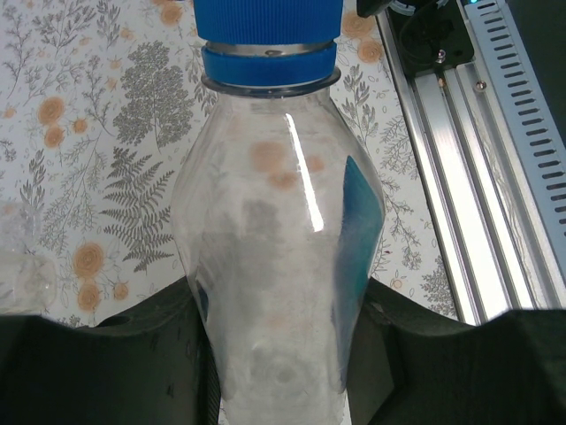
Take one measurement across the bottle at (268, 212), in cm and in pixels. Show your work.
Physical span ≈ 5.3 cm
Opposite edges: (172, 212), (383, 212)
Span in pixels = 383 - 172 = 211 px
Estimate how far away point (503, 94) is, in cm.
34.4
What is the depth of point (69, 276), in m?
0.391
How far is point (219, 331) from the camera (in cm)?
9.2
